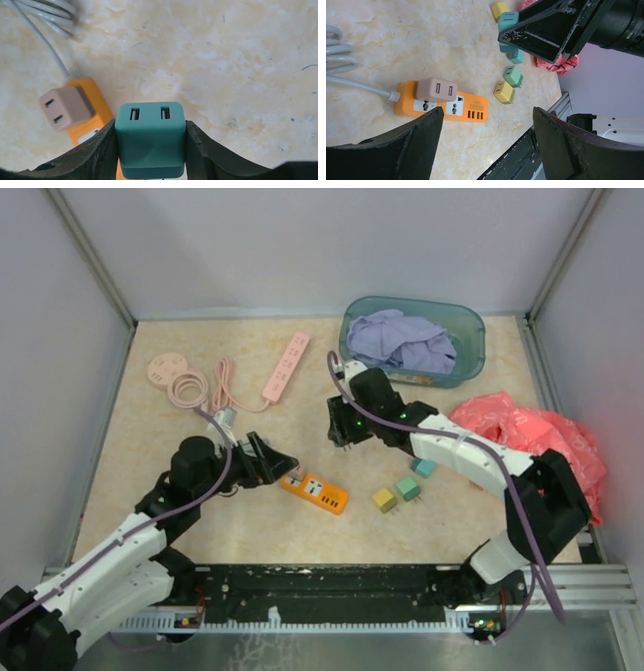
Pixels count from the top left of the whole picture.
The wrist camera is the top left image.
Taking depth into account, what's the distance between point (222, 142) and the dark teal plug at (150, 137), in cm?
roughly 15.3cm
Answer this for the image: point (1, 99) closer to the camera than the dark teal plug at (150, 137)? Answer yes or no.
no
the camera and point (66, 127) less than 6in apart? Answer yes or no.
no
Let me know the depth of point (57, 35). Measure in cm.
roughly 29.4cm
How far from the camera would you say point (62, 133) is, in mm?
roughly 301mm
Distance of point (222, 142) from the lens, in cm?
roughly 25.1cm
